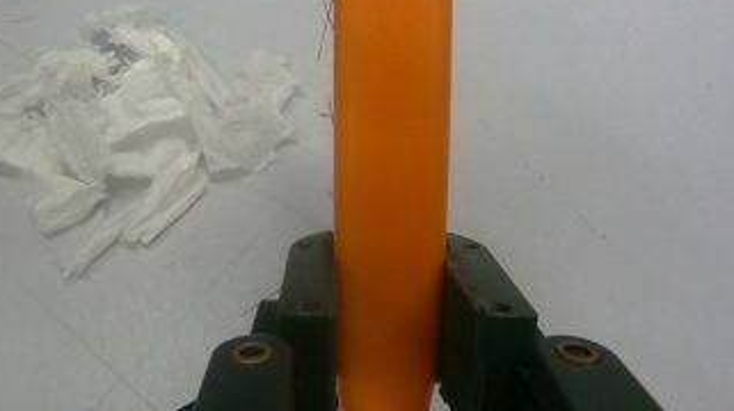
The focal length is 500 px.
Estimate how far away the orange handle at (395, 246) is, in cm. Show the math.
Physical size ≈ 2.0 cm
Edge pixels: (334, 246), (444, 246)
Size in pixels = 444 - 334 = 110 px
Depth = focal length * physical size / size in pixels = 500 * 2.0 / 110 = 9.1 cm
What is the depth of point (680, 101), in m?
0.221
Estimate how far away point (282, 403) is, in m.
0.061
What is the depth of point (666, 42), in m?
0.243
